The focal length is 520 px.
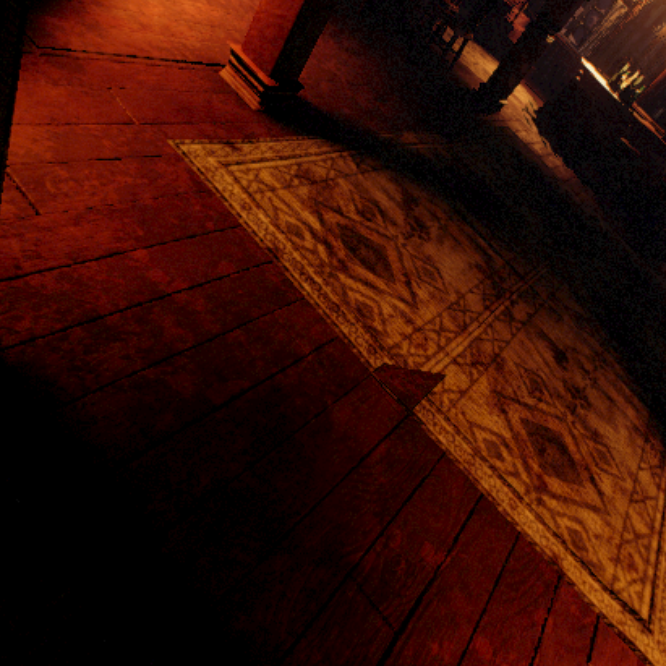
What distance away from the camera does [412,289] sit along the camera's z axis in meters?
3.03

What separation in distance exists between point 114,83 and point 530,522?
9.91ft

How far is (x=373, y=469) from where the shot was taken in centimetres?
208

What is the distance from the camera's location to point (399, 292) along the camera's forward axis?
293cm

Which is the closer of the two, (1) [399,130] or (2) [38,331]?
(2) [38,331]

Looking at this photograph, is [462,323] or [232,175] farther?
[462,323]

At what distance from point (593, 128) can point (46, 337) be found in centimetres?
876

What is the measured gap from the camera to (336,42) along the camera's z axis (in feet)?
17.1

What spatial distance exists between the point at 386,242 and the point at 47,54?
6.41ft

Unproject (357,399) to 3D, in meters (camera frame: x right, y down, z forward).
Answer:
(0.12, 0.29, 2.28)

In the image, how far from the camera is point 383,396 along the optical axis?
2.38 meters

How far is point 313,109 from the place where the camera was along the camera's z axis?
3.94m

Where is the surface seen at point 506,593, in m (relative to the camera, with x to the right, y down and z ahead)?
(0.70, 1.05, 2.01)

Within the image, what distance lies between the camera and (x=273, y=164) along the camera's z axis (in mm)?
3094

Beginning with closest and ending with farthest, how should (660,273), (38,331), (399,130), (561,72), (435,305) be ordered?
(38,331) < (435,305) < (399,130) < (660,273) < (561,72)

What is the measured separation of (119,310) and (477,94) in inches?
251

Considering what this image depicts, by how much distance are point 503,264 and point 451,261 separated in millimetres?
651

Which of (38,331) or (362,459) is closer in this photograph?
(38,331)

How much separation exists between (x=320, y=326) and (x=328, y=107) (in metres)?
2.38

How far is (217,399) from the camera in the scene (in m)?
1.94

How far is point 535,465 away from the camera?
2.58 metres

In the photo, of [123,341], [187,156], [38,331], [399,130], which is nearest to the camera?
[38,331]

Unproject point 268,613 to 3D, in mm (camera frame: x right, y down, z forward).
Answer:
(-186, 832, 1551)
